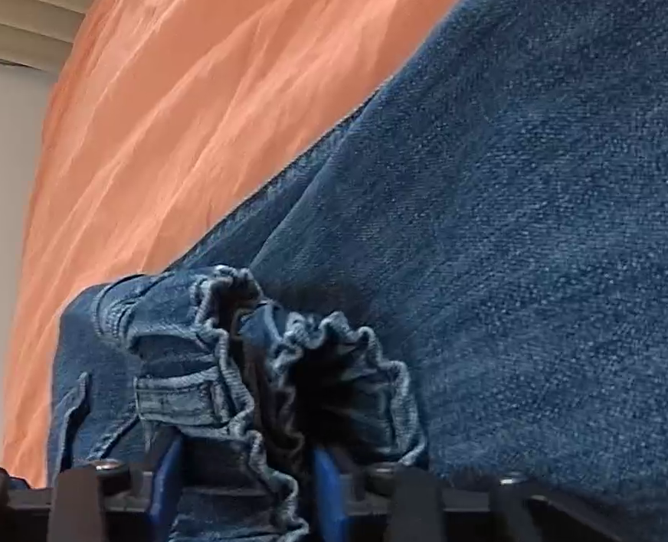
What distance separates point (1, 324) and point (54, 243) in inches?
36.57

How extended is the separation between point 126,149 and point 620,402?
36.9 cm

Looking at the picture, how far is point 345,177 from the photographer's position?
17.4 centimetres

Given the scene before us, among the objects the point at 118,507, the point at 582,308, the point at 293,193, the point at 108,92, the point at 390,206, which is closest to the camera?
the point at 118,507

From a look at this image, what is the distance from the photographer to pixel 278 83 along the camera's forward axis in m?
0.231

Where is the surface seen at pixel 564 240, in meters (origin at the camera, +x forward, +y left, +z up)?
(0.117, -0.050, 0.007)

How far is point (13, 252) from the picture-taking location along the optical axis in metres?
1.399

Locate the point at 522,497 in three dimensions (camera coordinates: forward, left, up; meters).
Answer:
(0.084, -0.031, -0.036)

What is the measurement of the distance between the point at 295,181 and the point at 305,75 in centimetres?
5.1

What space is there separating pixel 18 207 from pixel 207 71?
4.716 ft

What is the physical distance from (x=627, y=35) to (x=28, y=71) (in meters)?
2.050

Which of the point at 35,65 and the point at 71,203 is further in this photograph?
the point at 35,65

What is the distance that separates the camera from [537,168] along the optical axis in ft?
0.410

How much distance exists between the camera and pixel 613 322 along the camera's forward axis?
0.343 feet

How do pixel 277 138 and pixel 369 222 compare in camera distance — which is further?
pixel 277 138

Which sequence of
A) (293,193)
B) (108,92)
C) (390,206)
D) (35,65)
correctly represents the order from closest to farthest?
(390,206), (293,193), (108,92), (35,65)

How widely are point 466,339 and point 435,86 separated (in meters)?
0.066

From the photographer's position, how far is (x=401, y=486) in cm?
9.0

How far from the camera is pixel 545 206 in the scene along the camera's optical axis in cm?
12.3

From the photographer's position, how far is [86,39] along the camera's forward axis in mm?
779

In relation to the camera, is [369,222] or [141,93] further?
[141,93]

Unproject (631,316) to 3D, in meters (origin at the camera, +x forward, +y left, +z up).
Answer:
(0.102, -0.059, -0.008)

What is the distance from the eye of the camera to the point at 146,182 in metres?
0.346
